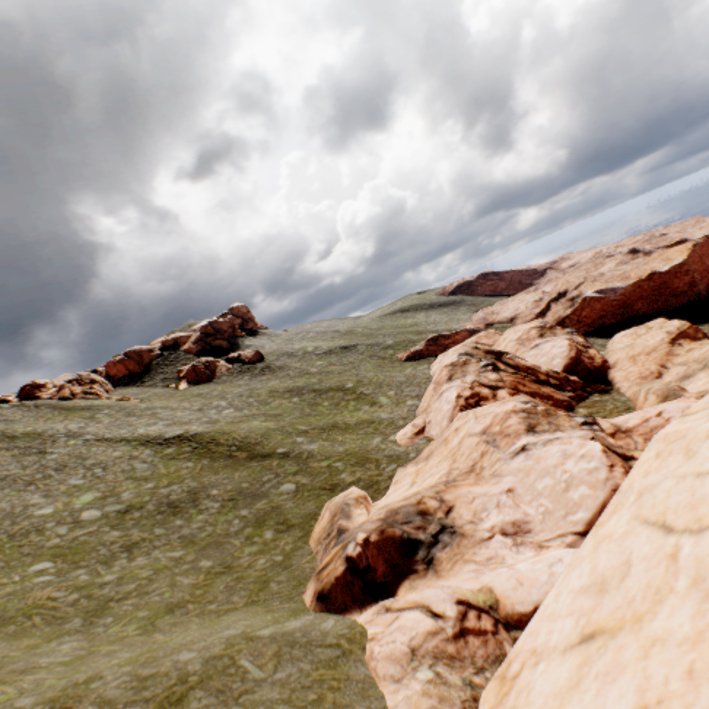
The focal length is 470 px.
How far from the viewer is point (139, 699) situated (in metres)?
14.0

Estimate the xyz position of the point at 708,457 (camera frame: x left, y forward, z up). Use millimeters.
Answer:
(-3453, 4364, -1012)

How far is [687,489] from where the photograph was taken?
13.9ft

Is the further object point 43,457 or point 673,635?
point 43,457

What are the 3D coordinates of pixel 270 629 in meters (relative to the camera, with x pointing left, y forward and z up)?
(3.27, 18.46, -10.93)

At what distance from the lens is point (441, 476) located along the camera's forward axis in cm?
2839

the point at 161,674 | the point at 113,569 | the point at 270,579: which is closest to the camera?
the point at 161,674

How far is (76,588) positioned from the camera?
24.5 meters

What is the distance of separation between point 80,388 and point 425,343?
47983 millimetres

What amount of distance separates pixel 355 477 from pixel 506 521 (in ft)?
48.8

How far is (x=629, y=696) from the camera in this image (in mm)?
2931

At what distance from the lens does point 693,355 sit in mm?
45099

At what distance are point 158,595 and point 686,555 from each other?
25.8 m

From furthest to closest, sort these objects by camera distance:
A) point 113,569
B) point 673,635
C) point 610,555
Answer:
point 113,569, point 610,555, point 673,635

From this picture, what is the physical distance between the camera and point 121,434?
46118 millimetres

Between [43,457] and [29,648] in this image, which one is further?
[43,457]

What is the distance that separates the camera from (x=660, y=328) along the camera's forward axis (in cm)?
5271

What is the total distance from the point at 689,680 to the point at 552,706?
117cm

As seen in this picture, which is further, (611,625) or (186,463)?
(186,463)

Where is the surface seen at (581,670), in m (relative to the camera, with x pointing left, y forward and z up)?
(-1.78, 3.51, -2.47)

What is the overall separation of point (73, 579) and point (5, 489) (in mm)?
15533

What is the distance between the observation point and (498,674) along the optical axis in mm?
4393

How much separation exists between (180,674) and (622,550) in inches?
625
